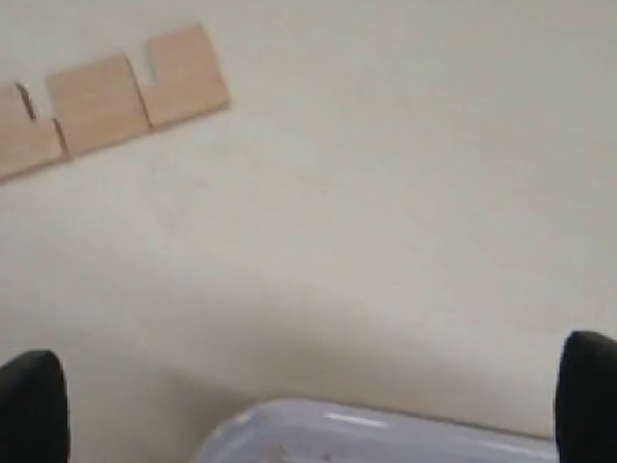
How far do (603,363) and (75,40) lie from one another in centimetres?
17.6

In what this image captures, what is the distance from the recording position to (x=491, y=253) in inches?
8.30

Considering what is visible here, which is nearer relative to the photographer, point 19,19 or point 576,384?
point 576,384

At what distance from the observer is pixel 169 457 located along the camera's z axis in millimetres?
200

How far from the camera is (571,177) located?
0.705 feet

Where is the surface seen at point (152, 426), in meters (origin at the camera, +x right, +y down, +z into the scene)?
(-0.045, 0.056, 0.201)

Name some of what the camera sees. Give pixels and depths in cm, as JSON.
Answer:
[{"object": "white tray", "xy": [235, 457], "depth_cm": 19.6}]

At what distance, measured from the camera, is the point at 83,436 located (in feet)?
0.655

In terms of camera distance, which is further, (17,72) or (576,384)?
(17,72)

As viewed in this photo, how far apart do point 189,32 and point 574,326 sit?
14.3 cm

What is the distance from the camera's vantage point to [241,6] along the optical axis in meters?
0.218

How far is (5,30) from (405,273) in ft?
0.467

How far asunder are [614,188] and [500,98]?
0.141 feet

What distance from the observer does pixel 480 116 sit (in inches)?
8.53

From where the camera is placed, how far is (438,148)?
0.705 ft

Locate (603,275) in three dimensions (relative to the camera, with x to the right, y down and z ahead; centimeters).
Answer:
(8.6, 1.3, 21.1)

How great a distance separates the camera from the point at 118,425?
0.201m
